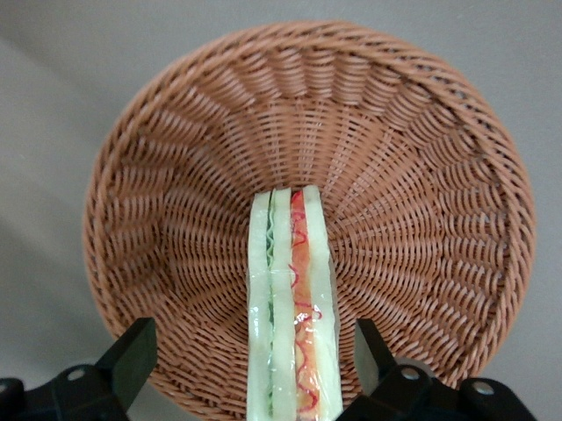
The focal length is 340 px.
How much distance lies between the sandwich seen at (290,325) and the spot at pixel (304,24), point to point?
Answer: About 0.168m.
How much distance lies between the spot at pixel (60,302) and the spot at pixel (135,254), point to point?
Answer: About 0.108m.
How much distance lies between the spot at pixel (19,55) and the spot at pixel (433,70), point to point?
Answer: About 0.284m.
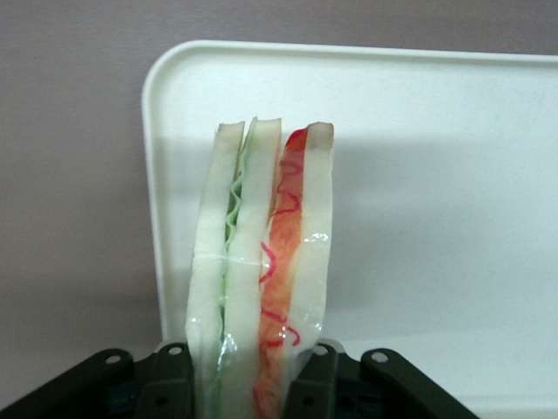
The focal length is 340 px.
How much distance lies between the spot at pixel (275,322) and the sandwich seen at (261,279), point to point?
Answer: About 0.016m.
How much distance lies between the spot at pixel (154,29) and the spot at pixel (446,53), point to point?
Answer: About 0.164m.
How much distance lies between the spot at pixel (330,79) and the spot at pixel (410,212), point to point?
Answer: About 0.099m.
